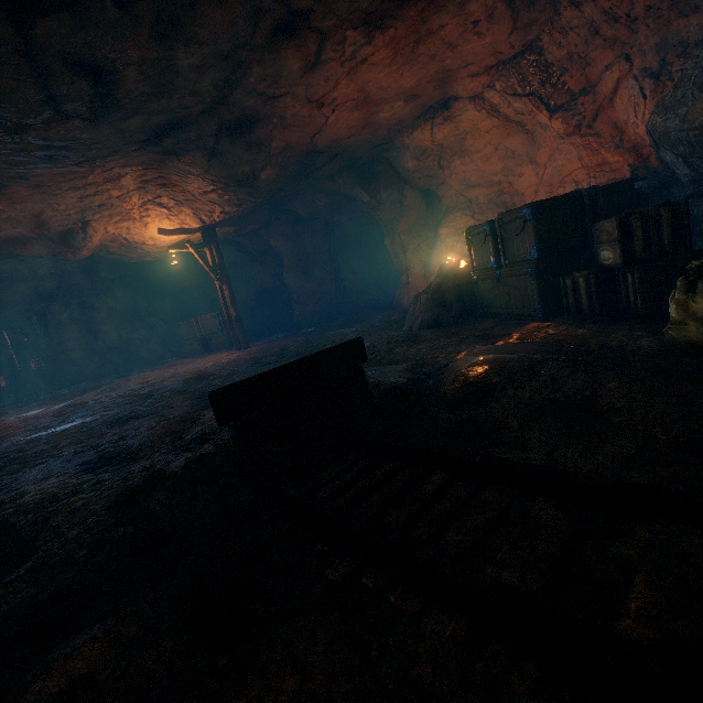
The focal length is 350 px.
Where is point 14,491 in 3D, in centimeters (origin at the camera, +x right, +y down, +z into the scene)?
(-320, 133, 336)

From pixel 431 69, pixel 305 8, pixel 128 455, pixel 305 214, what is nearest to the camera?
pixel 128 455

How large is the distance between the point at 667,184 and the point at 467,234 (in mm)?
3839

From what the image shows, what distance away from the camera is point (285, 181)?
33.6 feet

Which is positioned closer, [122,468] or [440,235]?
[122,468]

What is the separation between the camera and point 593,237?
5.06 metres

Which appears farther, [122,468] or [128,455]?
[128,455]

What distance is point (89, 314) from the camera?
1783 cm

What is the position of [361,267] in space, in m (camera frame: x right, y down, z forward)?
(0.60, -4.77, 19.80)

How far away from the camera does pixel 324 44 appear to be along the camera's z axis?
17.6ft

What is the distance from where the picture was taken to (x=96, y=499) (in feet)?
8.58

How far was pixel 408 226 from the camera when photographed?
1222 cm

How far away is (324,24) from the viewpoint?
5.00 metres

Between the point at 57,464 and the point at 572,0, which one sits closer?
the point at 57,464

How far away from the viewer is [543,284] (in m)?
5.50

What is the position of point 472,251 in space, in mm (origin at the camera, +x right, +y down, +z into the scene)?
(2479, -2058, 7230)

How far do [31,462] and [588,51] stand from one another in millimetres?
10977

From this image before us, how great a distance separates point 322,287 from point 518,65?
1146 cm

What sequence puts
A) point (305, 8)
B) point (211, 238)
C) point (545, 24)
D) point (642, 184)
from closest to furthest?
point (305, 8) < point (642, 184) < point (545, 24) < point (211, 238)

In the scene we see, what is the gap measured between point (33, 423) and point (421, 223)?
12.2 meters

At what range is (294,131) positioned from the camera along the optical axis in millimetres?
7844

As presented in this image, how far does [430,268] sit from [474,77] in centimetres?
534

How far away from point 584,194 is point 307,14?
15.4ft
